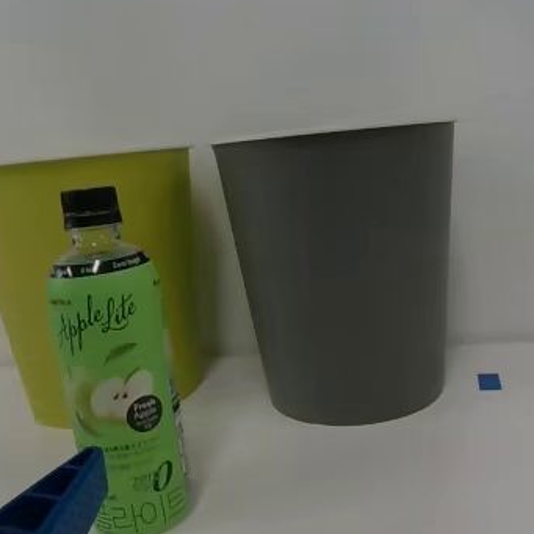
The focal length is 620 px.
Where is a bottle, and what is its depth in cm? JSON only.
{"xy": [104, 307], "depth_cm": 32.9}
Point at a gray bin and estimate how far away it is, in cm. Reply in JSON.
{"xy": [343, 270], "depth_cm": 45.0}
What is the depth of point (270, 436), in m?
0.49
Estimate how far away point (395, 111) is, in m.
0.60
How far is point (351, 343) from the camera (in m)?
0.47
